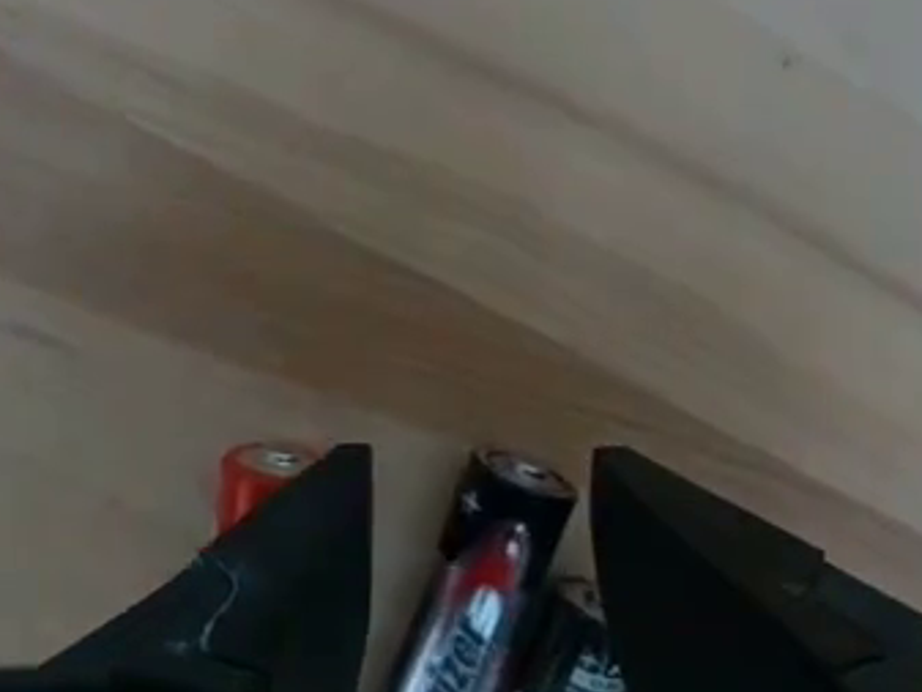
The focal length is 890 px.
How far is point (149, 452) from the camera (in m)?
0.117
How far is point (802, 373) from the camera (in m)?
0.116
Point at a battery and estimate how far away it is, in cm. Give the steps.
Pixel: (512, 504)
Edge pixels: (414, 622), (504, 656)
Span in pixels = sqrt((504 - 414)^2 + (656 - 622)^2) = 96 px
Actual span ≈ 1.2 cm
Distance from the camera = focal length * actual span / span in pixels = 890 * 1.2 / 96 = 11.1 cm
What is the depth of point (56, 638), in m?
0.123
